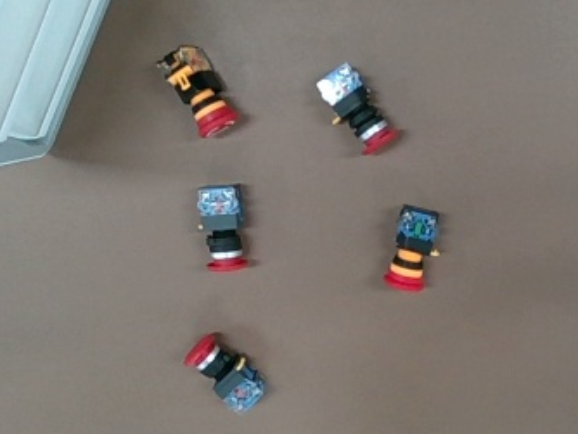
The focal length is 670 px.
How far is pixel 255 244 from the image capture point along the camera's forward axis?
65.1cm

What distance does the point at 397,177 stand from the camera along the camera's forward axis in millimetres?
620

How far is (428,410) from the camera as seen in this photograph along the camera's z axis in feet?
2.17

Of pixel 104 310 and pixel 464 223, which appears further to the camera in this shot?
pixel 104 310

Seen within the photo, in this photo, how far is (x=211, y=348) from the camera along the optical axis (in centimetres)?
65.5

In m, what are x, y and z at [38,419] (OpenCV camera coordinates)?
(-0.252, 0.207, 0.718)

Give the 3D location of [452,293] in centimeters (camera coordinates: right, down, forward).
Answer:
(15.8, 7.4, 63.4)

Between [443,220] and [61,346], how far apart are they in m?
0.40

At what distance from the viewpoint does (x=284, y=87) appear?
61.9 centimetres

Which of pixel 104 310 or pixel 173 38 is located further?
pixel 104 310

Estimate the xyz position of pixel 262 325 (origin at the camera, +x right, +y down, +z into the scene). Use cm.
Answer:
(-2.5, 10.7, 66.6)

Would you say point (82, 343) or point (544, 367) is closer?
point (544, 367)

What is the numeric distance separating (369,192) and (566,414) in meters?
0.30

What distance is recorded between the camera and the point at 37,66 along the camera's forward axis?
0.58 meters

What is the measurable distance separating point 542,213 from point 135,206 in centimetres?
38.4

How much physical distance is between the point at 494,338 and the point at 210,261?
0.28 metres

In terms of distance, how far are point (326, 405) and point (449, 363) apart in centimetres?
13.1

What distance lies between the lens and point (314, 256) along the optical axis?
25.42 inches

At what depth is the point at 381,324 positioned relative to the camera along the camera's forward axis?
649 millimetres

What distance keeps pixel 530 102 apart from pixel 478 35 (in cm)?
7.7

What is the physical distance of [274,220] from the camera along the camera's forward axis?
64.4 centimetres
